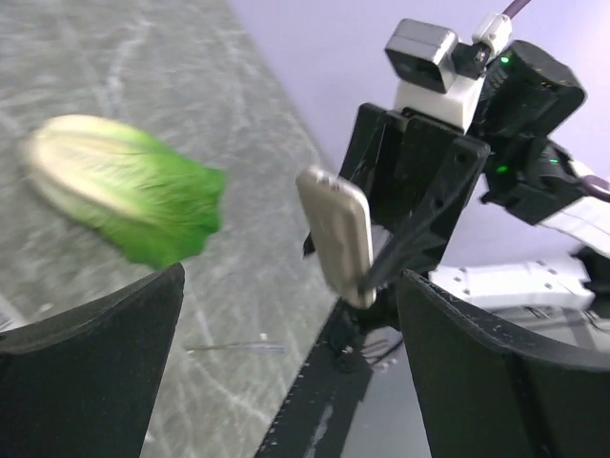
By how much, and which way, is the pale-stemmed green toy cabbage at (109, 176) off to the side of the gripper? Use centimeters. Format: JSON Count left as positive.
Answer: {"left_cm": 16.0}
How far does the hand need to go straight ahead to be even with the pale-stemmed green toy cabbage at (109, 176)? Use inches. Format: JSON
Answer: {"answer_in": 5.9}
